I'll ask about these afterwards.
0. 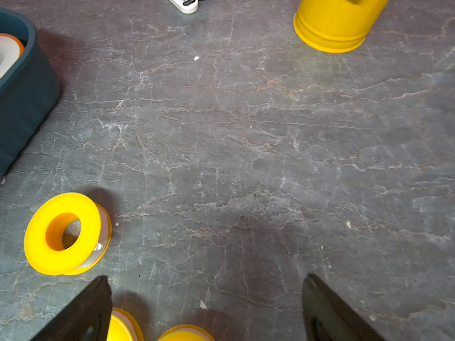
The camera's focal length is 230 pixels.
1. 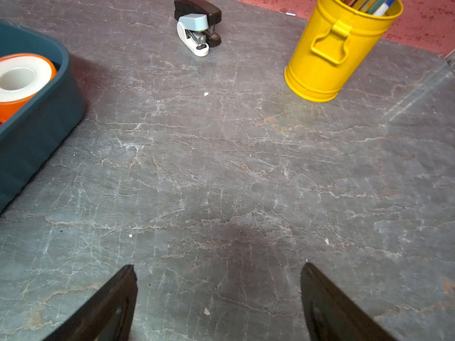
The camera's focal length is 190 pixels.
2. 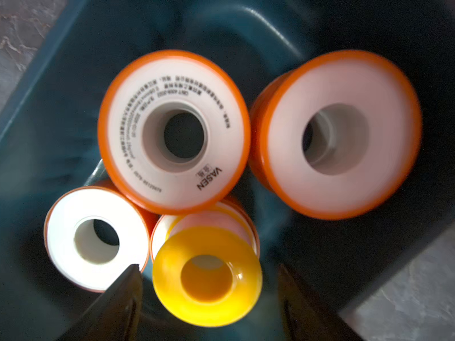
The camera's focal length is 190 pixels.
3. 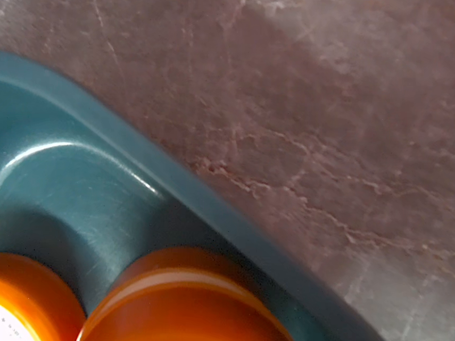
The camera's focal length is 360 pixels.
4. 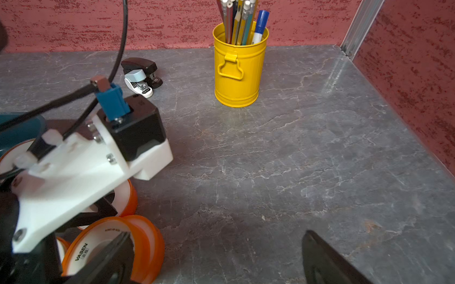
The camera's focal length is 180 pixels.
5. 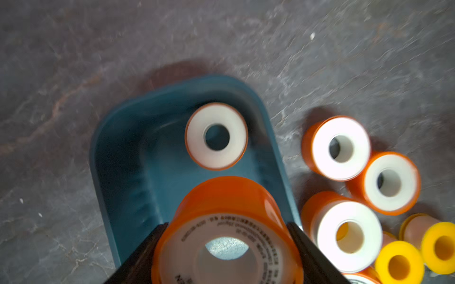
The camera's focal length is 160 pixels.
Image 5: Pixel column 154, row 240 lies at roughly 6.6 cm from the camera.
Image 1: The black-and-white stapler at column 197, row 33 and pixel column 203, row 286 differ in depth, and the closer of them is pixel column 203, row 286.
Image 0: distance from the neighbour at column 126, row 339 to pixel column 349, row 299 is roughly 16.6 cm
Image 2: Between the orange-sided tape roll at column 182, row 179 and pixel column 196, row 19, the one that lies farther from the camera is pixel column 196, row 19.
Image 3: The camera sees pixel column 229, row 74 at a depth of 13.4 cm.
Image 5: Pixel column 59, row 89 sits 20.7 cm from the camera.
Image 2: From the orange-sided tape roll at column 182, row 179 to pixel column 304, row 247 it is 8.9 cm.
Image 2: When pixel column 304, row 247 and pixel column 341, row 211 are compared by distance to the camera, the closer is pixel column 341, row 211.
